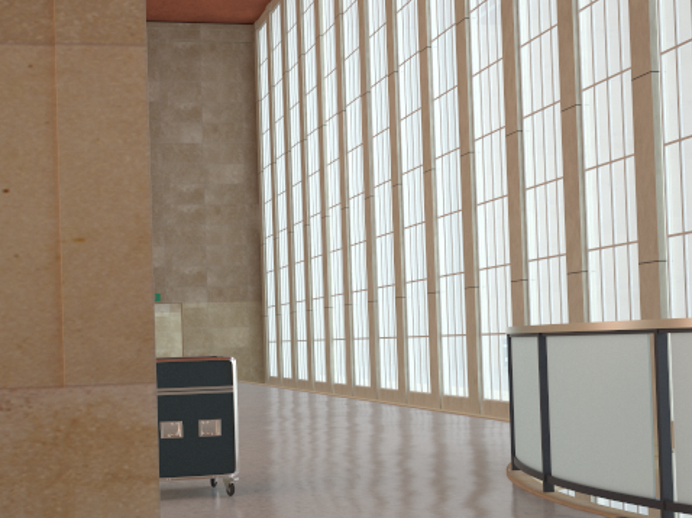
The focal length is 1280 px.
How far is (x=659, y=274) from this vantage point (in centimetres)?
2359

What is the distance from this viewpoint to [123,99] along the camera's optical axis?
7.83 meters

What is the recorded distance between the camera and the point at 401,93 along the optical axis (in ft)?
130

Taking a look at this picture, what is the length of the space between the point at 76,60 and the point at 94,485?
8.43ft

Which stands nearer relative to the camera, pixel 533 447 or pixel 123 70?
pixel 123 70

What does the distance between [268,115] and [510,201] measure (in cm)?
3162

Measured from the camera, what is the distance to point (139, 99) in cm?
786

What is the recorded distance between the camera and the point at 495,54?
31923 millimetres

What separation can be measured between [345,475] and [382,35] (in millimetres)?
27770

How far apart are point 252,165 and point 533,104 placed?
114 ft

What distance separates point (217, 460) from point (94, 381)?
6458 mm

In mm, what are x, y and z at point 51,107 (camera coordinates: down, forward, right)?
(-912, 7754, -1779)

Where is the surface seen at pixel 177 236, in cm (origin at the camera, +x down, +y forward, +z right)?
(-107, 6189, -815)

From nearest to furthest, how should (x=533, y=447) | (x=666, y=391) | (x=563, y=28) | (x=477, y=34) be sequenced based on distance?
(x=666, y=391)
(x=533, y=447)
(x=563, y=28)
(x=477, y=34)

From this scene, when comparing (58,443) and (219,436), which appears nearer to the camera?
(58,443)

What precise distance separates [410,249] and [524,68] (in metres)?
10.1

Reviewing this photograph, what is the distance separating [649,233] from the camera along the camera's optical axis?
23.9m

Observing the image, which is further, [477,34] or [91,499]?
[477,34]

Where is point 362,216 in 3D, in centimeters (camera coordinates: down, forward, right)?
(-147, 4450, 57)

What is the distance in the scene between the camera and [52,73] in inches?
306

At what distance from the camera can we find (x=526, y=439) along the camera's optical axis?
14258mm

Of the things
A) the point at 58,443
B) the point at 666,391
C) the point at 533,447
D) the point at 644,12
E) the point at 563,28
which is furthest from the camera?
the point at 563,28

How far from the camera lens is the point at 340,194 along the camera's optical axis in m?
46.8
